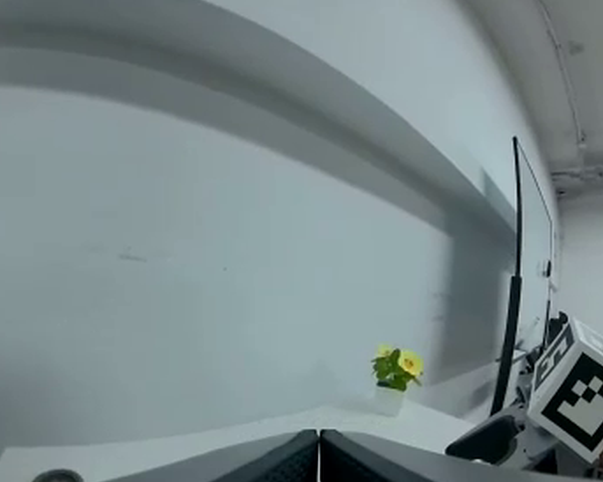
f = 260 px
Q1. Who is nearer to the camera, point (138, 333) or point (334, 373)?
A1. point (138, 333)

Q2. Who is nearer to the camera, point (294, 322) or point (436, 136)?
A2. point (294, 322)

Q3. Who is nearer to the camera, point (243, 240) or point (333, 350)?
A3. point (243, 240)

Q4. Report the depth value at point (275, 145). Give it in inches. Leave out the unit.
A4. 25.6

